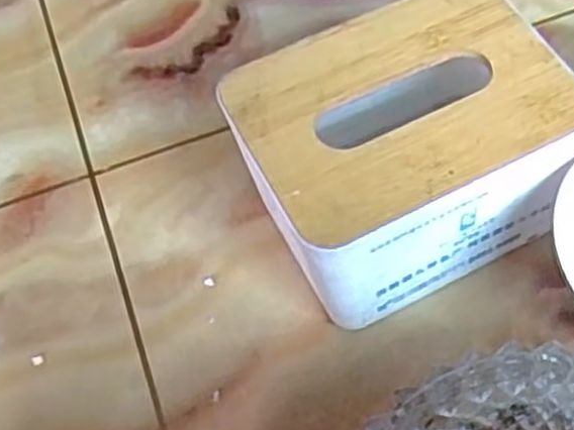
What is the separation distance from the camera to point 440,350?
405 millimetres

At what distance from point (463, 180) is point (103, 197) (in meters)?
0.24

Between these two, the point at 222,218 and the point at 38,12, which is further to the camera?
the point at 38,12

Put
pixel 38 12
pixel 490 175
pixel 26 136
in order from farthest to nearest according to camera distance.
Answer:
pixel 38 12, pixel 26 136, pixel 490 175

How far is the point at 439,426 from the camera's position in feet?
1.20

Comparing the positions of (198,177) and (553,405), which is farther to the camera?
(198,177)

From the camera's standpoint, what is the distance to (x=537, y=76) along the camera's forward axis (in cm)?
37.3

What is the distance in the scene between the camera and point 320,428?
0.39 m

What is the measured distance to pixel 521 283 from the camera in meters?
0.41

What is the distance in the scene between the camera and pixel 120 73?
0.55m

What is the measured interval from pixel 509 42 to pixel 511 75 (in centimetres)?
2.2

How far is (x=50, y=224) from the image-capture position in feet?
1.61

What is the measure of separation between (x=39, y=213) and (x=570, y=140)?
1.024 feet

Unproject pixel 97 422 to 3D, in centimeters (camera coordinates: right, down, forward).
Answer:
(-9.5, 10.7, 41.6)

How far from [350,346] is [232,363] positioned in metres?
0.06

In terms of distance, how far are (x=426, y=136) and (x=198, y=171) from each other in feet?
0.58

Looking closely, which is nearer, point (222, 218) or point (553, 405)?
point (553, 405)

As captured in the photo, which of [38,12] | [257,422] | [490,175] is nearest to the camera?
[490,175]

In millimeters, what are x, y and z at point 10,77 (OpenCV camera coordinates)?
(-176, -88, 561)

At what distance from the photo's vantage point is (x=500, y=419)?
36.3cm

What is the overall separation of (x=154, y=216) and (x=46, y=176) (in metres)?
0.08

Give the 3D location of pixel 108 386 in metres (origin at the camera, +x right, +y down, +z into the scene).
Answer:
(-0.091, 0.090, 0.426)

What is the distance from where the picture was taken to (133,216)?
48.3 centimetres
